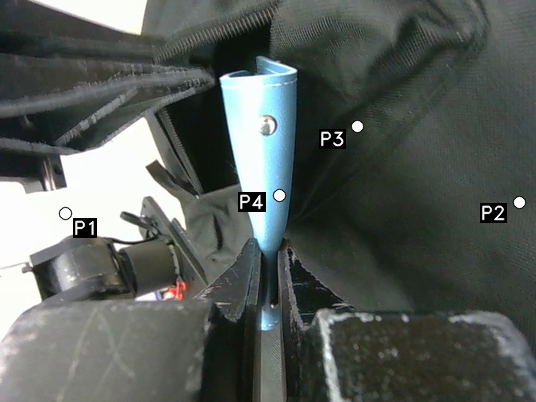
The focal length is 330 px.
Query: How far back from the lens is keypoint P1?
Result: around 610 millimetres
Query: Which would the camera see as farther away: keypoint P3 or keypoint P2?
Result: keypoint P3
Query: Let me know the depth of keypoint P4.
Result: around 114 millimetres
